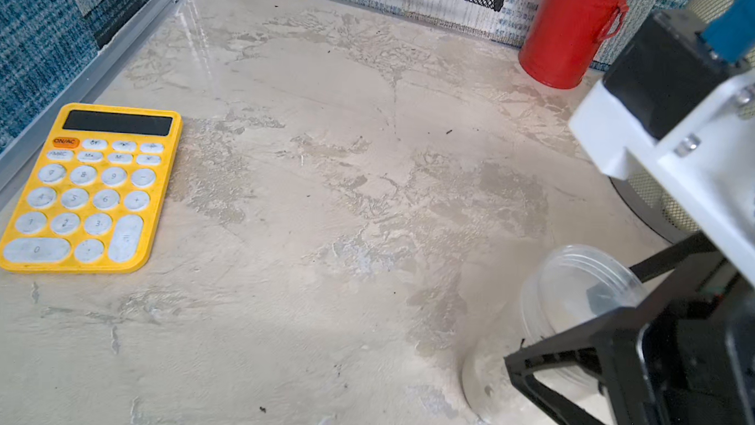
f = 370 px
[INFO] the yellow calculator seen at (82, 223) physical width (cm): 9.3
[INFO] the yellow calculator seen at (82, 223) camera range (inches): 10.1
